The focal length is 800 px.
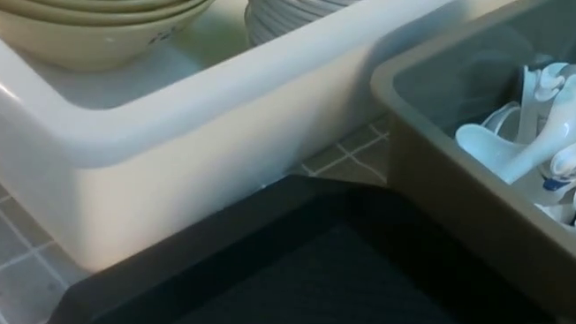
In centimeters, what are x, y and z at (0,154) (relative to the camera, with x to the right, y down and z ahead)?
(-16.6, -0.5, 46.7)

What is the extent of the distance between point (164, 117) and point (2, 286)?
16.6cm

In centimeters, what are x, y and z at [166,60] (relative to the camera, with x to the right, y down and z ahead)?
(-9.6, -8.1, 63.9)

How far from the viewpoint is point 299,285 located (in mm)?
500

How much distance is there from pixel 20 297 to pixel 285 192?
17.2 cm

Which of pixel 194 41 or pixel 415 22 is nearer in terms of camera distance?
pixel 415 22

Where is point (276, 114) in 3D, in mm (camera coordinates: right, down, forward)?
(-7, -29, 494)

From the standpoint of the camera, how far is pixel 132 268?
1.485 ft

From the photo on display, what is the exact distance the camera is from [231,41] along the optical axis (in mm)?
671

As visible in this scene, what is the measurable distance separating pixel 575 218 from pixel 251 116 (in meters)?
0.231

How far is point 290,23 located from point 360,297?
0.666 feet

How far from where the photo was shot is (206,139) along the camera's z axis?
449 mm

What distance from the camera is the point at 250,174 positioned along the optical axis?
0.532 m

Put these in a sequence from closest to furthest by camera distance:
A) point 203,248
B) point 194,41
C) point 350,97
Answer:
point 203,248
point 350,97
point 194,41

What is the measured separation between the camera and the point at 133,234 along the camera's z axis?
0.470 meters

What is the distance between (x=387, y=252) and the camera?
1.743 ft

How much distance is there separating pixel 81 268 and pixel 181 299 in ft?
0.221

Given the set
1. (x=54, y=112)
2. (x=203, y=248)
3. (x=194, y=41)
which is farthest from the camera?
(x=194, y=41)

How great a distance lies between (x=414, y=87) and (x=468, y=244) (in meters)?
0.114

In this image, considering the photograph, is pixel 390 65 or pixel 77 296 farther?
pixel 390 65

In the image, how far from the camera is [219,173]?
0.496 metres

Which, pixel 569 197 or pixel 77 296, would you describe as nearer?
pixel 77 296

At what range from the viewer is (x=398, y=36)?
55.0 centimetres
